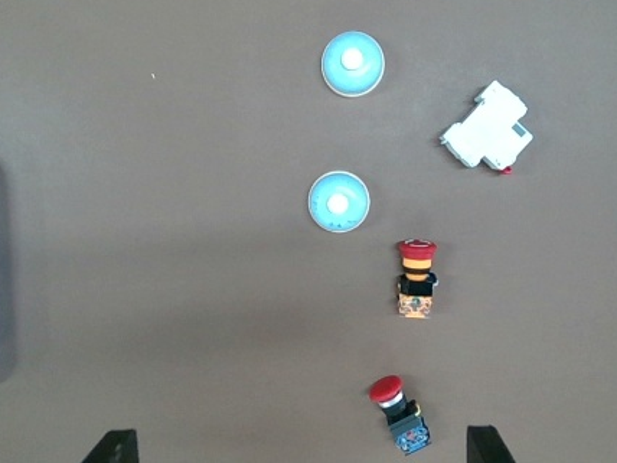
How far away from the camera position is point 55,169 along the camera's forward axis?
615 millimetres

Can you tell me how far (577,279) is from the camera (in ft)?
1.875

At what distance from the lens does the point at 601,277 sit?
568 mm

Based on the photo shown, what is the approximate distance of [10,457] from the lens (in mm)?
665

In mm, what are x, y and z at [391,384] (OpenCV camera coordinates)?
(88, 162, 587)

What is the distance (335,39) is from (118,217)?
29.6 cm

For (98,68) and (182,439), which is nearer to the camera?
(98,68)

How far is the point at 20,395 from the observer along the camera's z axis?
0.653 m

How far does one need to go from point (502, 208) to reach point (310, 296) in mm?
223

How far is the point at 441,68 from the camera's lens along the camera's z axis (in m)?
0.560

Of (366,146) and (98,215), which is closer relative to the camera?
(366,146)

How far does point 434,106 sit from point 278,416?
0.376m

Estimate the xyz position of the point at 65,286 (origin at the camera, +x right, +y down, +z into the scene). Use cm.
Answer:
(-26.8, 6.1, 63.1)

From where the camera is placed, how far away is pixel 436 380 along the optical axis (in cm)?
60.0

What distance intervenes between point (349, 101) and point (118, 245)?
293 millimetres

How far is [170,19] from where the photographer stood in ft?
1.912

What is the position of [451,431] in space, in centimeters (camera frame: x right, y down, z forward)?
(15.9, 22.2, 60.6)

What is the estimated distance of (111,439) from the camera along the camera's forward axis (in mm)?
145

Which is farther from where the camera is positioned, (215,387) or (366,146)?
(215,387)

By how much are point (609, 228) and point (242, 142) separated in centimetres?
39.3

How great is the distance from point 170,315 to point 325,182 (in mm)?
226
